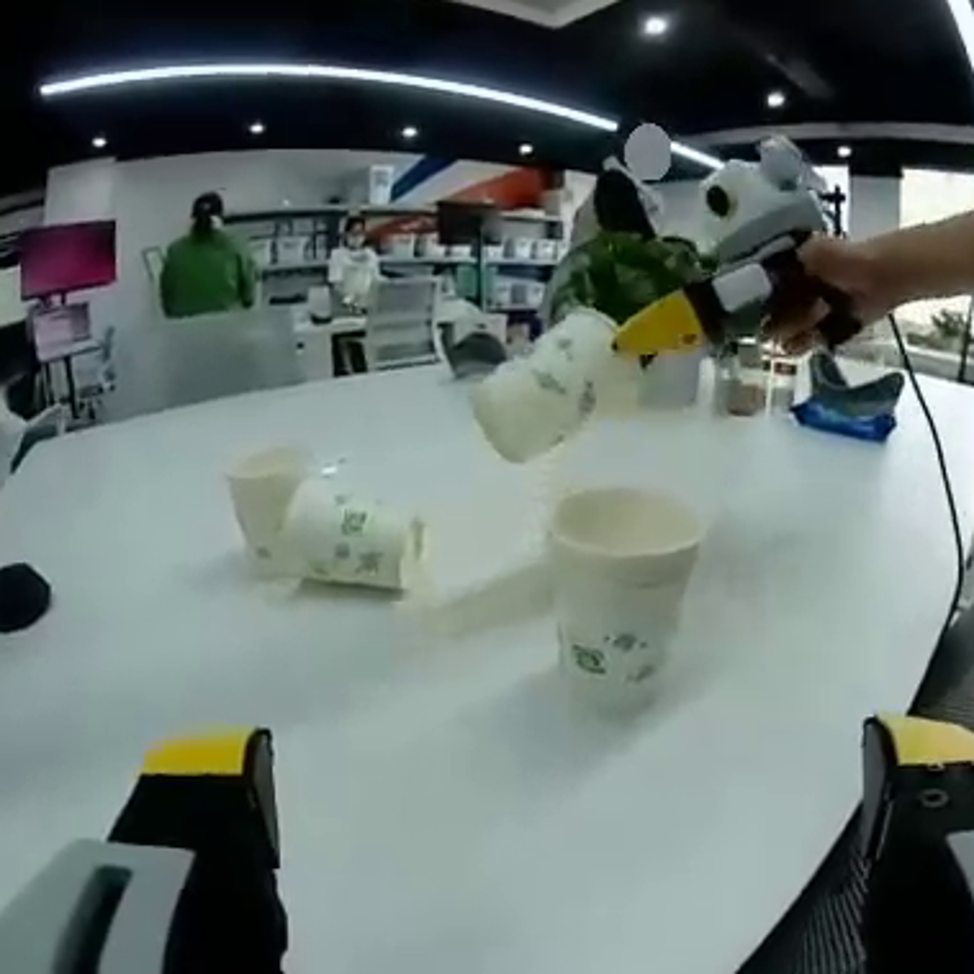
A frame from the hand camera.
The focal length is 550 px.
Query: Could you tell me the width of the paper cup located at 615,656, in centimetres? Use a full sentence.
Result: In reality, the paper cup located at 615,656 is 6.0 cm wide.
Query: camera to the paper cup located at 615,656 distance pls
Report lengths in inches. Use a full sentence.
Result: The depth of the paper cup located at 615,656 is 9.5 in.
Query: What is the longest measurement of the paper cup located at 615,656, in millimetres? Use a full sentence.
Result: The true length of the paper cup located at 615,656, not its pixel size, is 107 mm.
